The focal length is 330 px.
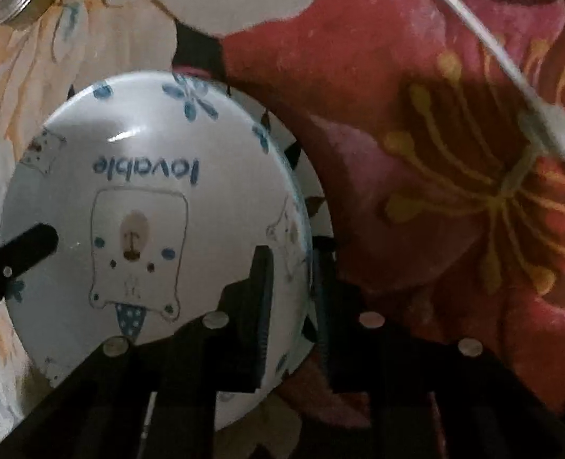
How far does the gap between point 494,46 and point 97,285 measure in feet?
0.924

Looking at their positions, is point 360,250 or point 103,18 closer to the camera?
point 360,250

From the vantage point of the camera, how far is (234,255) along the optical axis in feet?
0.515

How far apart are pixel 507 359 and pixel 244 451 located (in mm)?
182

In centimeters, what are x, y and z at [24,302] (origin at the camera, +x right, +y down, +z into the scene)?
(-15.5, 5.1, 14.8)

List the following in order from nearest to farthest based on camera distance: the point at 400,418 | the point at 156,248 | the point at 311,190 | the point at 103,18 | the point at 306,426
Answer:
the point at 400,418, the point at 311,190, the point at 156,248, the point at 306,426, the point at 103,18

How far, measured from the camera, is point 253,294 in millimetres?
95

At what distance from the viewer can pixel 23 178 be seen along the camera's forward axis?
0.150 meters

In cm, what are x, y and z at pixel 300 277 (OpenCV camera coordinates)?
(0.7, 2.0, 13.2)

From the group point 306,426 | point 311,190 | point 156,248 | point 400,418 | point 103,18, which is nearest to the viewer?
point 400,418

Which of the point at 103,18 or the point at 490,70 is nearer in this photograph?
the point at 490,70

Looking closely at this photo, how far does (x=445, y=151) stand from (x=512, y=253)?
0.074m

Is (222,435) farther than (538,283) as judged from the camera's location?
Yes

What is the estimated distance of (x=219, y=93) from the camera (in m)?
0.135

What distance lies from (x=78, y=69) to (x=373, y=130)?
251 mm

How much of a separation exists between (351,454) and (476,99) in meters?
0.239

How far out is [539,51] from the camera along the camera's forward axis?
144 millimetres

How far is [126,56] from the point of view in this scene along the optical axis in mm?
207

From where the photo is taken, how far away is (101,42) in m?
0.213

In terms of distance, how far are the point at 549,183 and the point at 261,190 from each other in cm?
17.4

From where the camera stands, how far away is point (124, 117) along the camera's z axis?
0.520 feet

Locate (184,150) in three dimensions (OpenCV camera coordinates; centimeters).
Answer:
(-5.2, -4.1, 16.3)

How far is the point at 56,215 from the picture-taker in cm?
17.0
